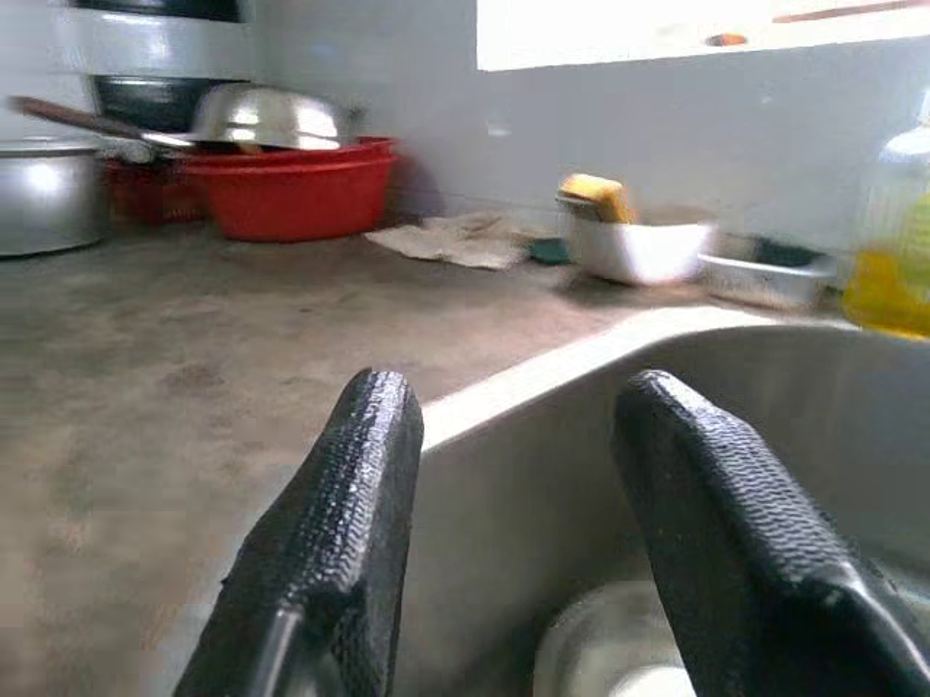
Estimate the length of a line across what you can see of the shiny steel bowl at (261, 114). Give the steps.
Real size ~ 17.2 cm
Endpoints: (198, 109), (347, 122)
Size in the image = sqrt((347 - 198)**2 + (122 - 109)**2) = 150 px
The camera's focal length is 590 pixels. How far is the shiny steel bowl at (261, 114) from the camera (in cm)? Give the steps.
Distance = focal length * real size / size in the image = 590 * 17.2 / 150 = 67.7 cm
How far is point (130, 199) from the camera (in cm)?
80.8
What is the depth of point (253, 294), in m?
0.50
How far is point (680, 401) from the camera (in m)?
0.09
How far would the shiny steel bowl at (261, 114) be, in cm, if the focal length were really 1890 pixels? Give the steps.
Distance = focal length * real size / size in the image = 1890 * 17.2 / 150 = 216.7 cm
